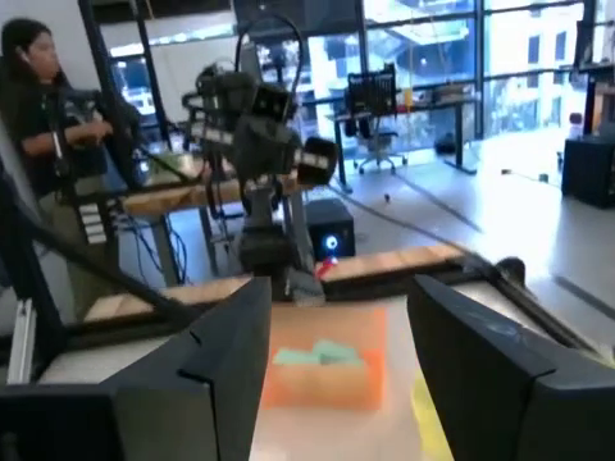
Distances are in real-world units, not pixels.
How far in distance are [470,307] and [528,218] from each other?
3.495m

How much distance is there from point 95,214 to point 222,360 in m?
1.906

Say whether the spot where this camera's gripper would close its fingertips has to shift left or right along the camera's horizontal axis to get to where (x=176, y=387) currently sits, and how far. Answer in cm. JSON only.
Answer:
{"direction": "left", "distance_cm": 2.9}

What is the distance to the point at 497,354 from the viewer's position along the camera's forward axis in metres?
0.069

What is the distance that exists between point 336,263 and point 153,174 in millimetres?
1321

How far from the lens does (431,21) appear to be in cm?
444.2

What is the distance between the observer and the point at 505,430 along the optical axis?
68mm

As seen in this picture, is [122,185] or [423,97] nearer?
[122,185]

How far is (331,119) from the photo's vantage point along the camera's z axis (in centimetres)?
475.1

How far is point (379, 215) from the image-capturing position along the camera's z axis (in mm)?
3646

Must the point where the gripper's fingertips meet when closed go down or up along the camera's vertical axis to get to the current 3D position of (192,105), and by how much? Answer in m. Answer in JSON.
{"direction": "up", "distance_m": 0.177}

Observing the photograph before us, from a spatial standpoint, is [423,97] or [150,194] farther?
[423,97]

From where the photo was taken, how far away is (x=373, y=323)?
55.8 cm

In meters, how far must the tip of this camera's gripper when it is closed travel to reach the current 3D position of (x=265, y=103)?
0.434

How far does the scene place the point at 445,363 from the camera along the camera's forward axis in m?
0.088

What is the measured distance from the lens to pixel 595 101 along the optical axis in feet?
11.693

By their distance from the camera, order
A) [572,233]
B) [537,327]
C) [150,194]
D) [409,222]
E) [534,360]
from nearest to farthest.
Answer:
[534,360] → [537,327] → [150,194] → [572,233] → [409,222]

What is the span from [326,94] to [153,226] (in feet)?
11.258

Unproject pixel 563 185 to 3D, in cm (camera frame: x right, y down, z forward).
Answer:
(213.0, -37.9, 343.5)

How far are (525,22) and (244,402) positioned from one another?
208.89 inches

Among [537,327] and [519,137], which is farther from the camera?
[519,137]

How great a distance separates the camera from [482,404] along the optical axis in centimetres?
7.5

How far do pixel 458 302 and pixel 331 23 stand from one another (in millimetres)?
4977

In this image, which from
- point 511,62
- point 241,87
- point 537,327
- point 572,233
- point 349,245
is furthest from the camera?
point 511,62

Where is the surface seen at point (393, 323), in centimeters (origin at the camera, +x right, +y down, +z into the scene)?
(13.3, 14.2, 63.9)

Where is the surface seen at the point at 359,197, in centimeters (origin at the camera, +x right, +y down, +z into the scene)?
(52.6, -33.2, 424.1)

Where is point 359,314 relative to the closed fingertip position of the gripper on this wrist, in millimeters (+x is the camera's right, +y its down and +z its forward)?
(60, 97, 463)
